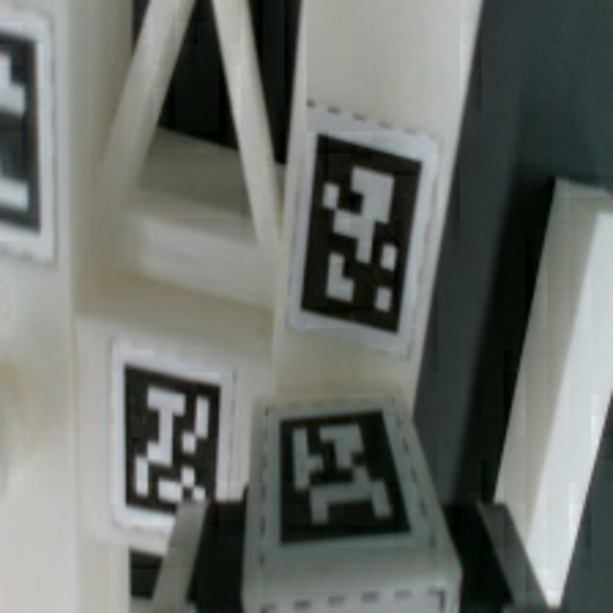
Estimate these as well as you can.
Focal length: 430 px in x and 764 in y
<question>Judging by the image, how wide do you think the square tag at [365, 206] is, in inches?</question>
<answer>Looks like 1 in.</answer>
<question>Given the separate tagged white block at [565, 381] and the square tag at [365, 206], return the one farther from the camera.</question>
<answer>The farther one is the separate tagged white block.</answer>
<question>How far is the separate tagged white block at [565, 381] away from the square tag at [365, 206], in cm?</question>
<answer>That's roughly 13 cm.</answer>
